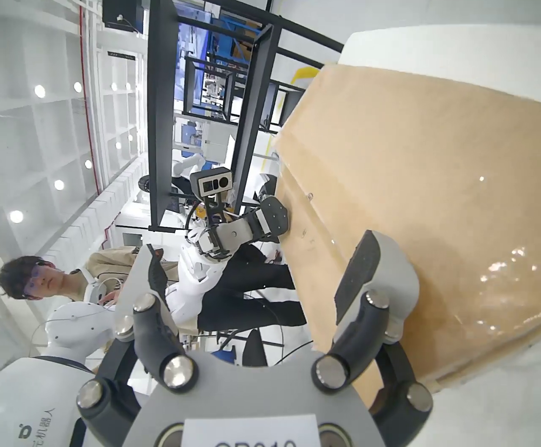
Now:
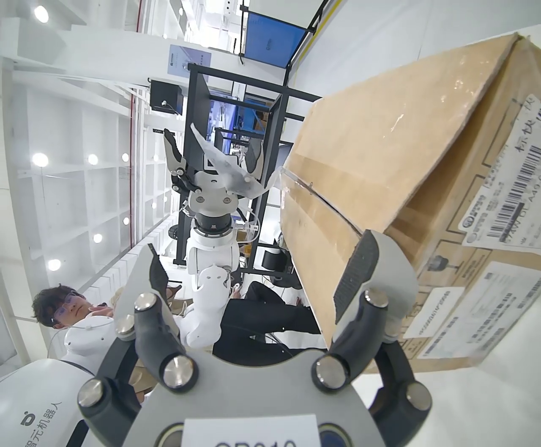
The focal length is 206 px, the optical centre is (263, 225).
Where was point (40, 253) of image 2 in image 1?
[0, 205]
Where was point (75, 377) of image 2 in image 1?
[66, 376]
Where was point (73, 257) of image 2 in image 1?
[36, 206]
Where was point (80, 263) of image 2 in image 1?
[44, 211]
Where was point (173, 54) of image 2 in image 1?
out of view
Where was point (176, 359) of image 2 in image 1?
on the gripper
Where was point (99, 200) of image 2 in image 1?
[54, 141]
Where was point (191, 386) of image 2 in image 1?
on the gripper
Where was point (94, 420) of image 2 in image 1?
on the gripper
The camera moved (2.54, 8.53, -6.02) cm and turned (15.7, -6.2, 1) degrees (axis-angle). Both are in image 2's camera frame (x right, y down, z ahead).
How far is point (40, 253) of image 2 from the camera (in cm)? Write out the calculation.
In image 1: (0, 205)
Lens distortion: too large to triangulate
Depth ≈ 319.6 cm
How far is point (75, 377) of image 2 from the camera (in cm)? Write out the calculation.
In image 1: (66, 376)
Lens distortion: too large to triangulate
Depth ≈ 35.8 cm
